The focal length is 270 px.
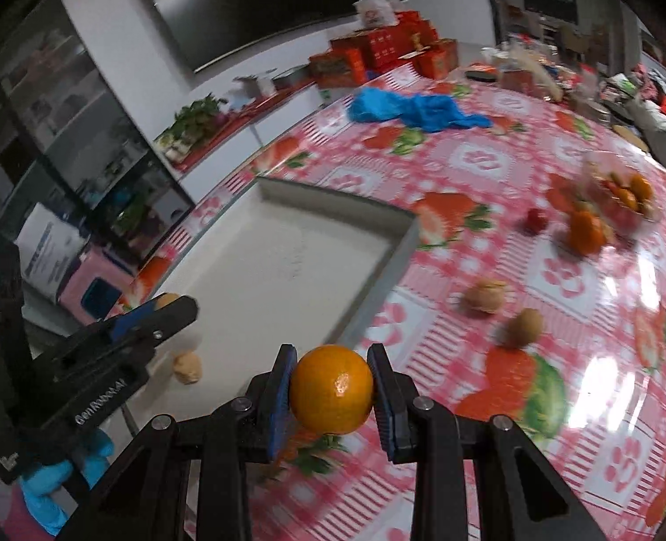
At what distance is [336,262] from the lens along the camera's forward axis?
0.790 ft

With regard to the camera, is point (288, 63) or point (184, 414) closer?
point (184, 414)

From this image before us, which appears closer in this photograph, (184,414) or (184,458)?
(184,458)

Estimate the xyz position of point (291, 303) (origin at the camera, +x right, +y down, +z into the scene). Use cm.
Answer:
(-3.5, 2.8, 22.9)

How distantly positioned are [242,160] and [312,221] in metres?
1.475

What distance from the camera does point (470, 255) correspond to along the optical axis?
0.694 feet

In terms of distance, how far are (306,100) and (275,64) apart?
1.432ft

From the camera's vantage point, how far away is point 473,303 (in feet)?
0.584

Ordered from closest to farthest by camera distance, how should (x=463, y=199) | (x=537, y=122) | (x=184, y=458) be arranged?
(x=184, y=458) → (x=463, y=199) → (x=537, y=122)

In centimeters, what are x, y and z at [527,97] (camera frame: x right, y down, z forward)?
(37.8, -34.5, 34.5)

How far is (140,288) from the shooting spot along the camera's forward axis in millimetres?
273

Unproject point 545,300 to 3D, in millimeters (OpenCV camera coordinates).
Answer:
(170, 22, 167)

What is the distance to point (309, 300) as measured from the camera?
22.6 cm

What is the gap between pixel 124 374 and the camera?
86mm

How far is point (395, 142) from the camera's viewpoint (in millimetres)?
340

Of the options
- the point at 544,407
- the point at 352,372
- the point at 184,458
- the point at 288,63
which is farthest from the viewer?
the point at 288,63

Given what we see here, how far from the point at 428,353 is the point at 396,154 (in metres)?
0.254

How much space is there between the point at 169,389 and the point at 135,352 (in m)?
0.143

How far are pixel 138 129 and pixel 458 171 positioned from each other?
1435mm

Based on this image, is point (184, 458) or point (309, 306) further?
point (309, 306)

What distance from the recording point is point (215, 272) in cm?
28.1

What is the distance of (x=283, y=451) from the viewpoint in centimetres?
16.1

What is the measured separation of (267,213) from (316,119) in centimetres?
18.5
